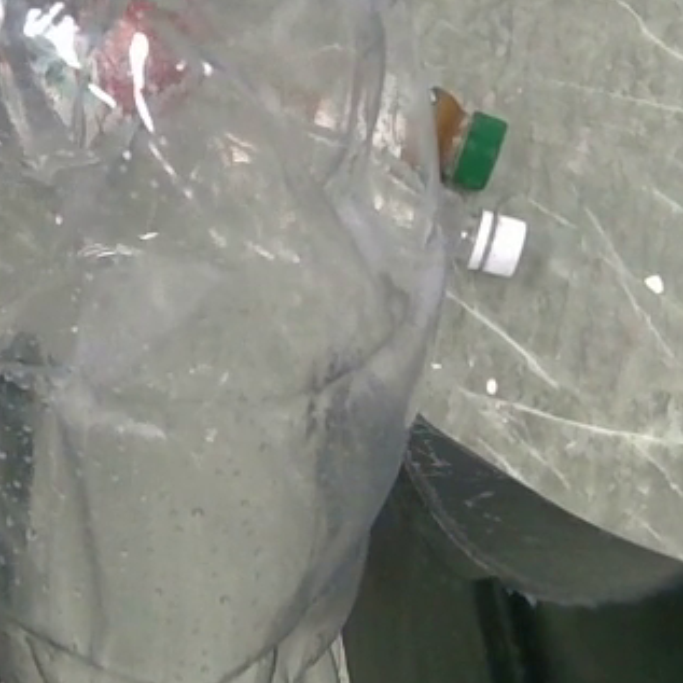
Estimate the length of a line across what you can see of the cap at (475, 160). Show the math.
Real size ≈ 4.0 cm
Edge pixels: (465, 189), (491, 118)
Size in the image = √((491 - 465)² + (189 - 118)²) = 76 px
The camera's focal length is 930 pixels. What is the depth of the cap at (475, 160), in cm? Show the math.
Depth = focal length × real size / size in the image = 930 × 4.0 / 76 = 48.9 cm
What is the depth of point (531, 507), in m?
0.088
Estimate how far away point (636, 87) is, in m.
0.549
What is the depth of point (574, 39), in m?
0.571
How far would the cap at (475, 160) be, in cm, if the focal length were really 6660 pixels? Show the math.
Depth = focal length × real size / size in the image = 6660 × 4.0 / 76 = 350.5 cm
